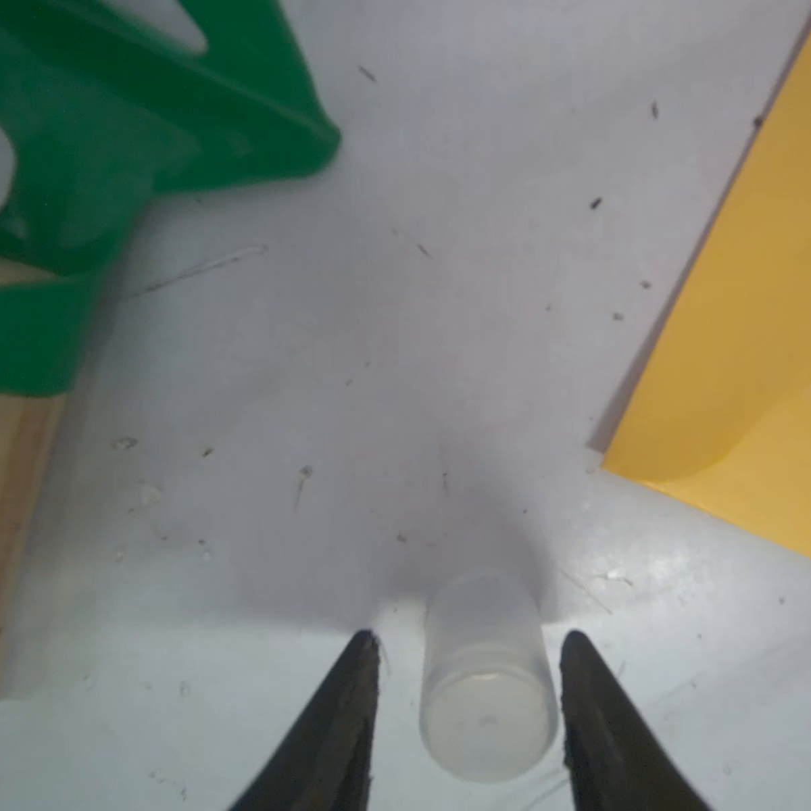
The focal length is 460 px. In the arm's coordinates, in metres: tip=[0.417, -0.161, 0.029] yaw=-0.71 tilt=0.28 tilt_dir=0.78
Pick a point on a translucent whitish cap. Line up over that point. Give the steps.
Translucent whitish cap: at (486, 691)
Where the gripper would land: (474, 656)
Offset right in the picture ≈ 0.002 m
Offset up in the picture ≈ 0.006 m (measured parallel to the ground, though from here the point appears below the landing spot)
Picture right, in the arm's axes = (cos(yaw), sin(yaw)) = (cos(-0.71), sin(-0.71)) = (0.758, -0.652)
Picture up, in the arm's axes = (-sin(yaw), cos(yaw)) = (0.652, 0.758)
Move = offset right × picture right + offset up × picture up = 0.002 × (0.758, -0.652) + 0.006 × (0.652, 0.758) = (0.005, 0.003) m
New position = tip + move = (0.417, -0.161) + (0.005, 0.003) = (0.422, -0.158) m
Length of the move = √(0.005² + 0.003²) = 0.006 m
Lined up already (within 0.02 m)? 0.006 < 0.02, so yes
